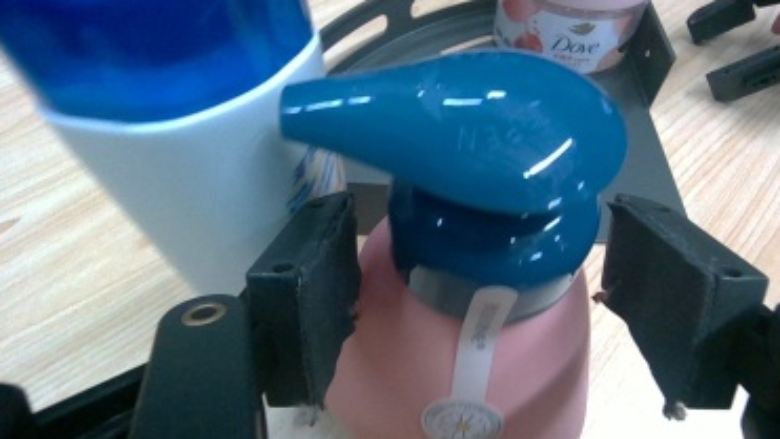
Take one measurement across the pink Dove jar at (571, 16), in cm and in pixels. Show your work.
True span ~ 8.6 cm
Edge pixels: (497, 16), (640, 16)
Span in pixels = 640 - 497 = 143 px
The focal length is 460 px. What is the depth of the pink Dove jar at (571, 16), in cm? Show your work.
Distance = focal length * true span / span in pixels = 460 * 8.6 / 143 = 27.7 cm
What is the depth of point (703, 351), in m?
0.073
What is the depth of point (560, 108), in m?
0.066
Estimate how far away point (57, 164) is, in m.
0.238
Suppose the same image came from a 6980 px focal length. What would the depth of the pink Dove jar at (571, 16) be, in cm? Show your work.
Distance = focal length * true span / span in pixels = 6980 * 8.6 / 143 = 419.8 cm
